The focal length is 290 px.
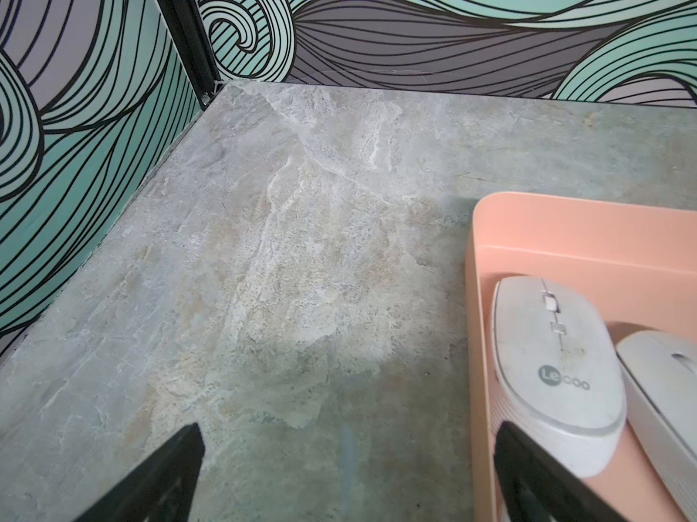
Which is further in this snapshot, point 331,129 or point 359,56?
point 359,56

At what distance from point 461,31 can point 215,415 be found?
415mm

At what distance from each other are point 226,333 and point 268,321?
26 millimetres

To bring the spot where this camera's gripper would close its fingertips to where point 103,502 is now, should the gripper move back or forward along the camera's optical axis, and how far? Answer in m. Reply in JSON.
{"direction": "back", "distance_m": 0.031}

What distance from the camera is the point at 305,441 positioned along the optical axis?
148mm

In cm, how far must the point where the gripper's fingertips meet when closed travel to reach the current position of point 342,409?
6.6

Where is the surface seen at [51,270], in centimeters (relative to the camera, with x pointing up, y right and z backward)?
(-0.8, -26.0, -25.3)

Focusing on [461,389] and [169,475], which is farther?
[461,389]

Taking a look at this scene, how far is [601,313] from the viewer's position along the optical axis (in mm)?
178

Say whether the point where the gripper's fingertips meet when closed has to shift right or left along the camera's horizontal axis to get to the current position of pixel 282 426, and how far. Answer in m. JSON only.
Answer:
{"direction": "left", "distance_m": 0.034}

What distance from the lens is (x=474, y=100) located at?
334 millimetres

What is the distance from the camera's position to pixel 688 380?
0.135m

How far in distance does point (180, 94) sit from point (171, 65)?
0.029 metres

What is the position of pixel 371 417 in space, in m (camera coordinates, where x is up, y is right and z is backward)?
(-0.078, 0.012, -0.153)

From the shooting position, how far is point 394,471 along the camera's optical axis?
0.457ft

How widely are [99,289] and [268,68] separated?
1.073 feet

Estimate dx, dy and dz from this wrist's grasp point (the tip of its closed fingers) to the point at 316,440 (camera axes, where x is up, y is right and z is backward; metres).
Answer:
(-0.034, -0.016, -0.054)

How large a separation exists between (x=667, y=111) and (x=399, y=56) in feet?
0.945

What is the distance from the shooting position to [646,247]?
0.622ft

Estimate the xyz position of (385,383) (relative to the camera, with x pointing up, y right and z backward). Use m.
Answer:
(-0.064, 0.021, -0.162)

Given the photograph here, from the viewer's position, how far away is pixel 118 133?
302 millimetres

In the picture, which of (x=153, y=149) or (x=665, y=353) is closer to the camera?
(x=665, y=353)

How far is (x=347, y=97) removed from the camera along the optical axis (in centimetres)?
34.5

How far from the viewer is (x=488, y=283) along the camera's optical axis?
0.193m

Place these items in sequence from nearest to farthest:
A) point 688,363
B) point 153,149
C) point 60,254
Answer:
point 688,363
point 60,254
point 153,149

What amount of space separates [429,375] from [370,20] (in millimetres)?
365

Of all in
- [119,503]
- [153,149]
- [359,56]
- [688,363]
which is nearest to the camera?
[119,503]
